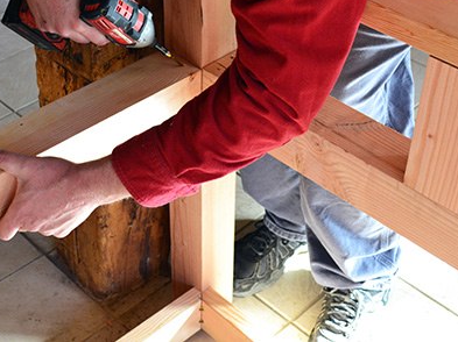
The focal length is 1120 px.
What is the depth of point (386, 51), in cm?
177.3
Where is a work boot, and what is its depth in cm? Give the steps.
Pixel: (260, 261)
Opposite edges: (234, 296), (277, 236)
Size in the image = √((277 − 234)² + (296 − 236)²) = 74 px
Physical size ≈ 14.1 cm
Distance = focal length × physical size ÷ size in the image = 1120 × 14.1 ÷ 74 = 213.4 cm
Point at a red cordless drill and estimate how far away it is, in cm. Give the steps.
Pixel: (92, 13)
Opposite edges: (4, 14), (152, 21)
Size in the image = √((152 − 4)² + (21 − 14)²) = 148 px
Physical size ≈ 21.8 cm
Distance = focal length × physical size ÷ size in the image = 1120 × 21.8 ÷ 148 = 165.0 cm
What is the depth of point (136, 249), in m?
2.080
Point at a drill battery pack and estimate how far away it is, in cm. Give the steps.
Pixel: (28, 23)
Opposite edges: (8, 1), (54, 50)
Size in the image = √((54 − 8)² + (50 − 1)²) = 67 px
Physical size ≈ 10.5 cm
Distance = focal length × physical size ÷ size in the image = 1120 × 10.5 ÷ 67 = 175.5 cm
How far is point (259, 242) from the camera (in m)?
2.162
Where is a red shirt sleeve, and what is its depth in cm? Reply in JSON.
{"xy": [277, 30], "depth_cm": 135.9}
